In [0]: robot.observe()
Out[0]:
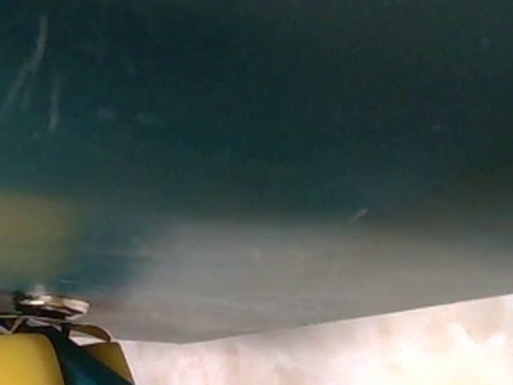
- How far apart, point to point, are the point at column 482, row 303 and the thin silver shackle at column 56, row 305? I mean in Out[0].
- 8.2cm
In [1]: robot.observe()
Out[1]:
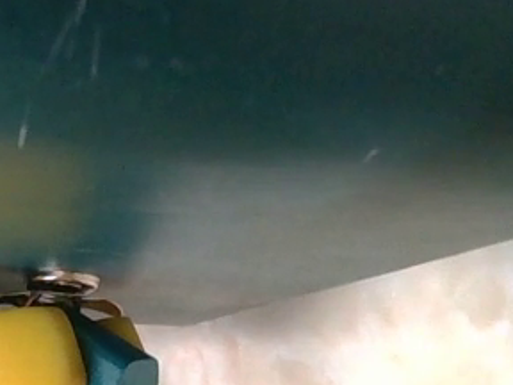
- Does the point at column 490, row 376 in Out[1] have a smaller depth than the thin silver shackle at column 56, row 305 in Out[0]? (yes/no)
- No
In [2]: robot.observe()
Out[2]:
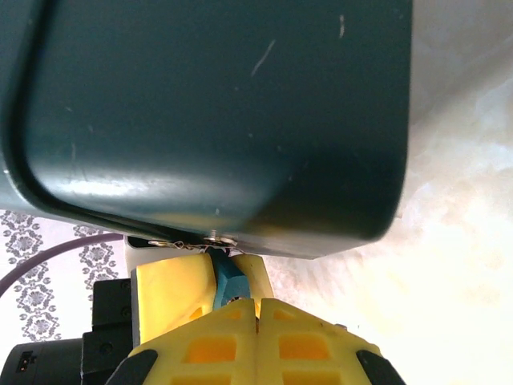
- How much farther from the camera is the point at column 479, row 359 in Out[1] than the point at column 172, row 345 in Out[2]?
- 7.7cm
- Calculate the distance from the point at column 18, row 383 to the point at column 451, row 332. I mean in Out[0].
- 8.9cm
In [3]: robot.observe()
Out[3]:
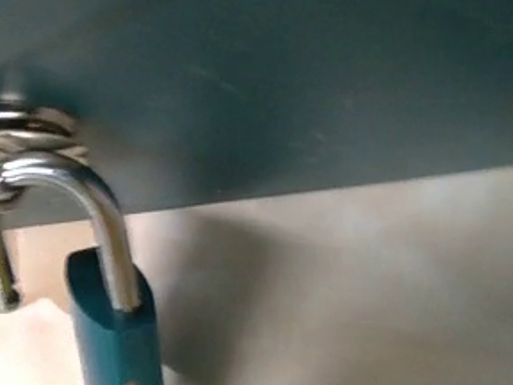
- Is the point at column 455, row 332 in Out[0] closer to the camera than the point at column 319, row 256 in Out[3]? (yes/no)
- No
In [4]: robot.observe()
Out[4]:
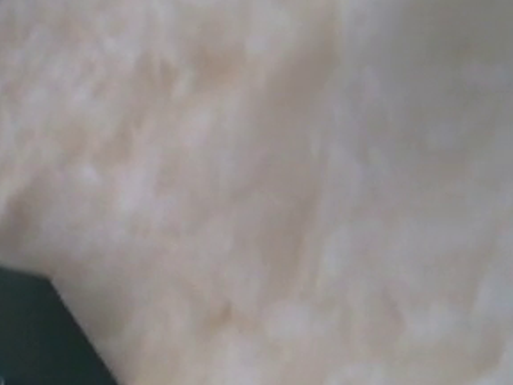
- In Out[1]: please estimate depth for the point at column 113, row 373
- 10.2cm
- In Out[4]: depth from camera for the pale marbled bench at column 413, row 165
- 28.0cm
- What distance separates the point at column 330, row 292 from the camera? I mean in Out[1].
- 18.5cm
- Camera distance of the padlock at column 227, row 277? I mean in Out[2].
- 10.8cm
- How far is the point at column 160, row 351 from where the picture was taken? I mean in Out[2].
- 6.3cm
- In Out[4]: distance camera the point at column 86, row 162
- 41.0cm
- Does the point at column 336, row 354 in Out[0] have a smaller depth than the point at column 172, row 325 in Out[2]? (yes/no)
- No
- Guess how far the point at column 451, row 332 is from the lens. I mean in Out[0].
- 14.7cm
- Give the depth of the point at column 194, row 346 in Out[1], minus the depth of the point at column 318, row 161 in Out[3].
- 17.1cm
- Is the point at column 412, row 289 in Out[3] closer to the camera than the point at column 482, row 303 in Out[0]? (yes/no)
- Yes
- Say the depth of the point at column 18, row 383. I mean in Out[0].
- 10.1cm
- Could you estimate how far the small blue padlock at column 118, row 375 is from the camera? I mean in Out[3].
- 9.4cm
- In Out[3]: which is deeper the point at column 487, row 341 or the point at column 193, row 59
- The point at column 487, row 341
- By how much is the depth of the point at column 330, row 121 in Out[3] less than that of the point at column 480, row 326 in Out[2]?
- 6.1cm
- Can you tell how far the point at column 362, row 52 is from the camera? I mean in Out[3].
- 6.3cm
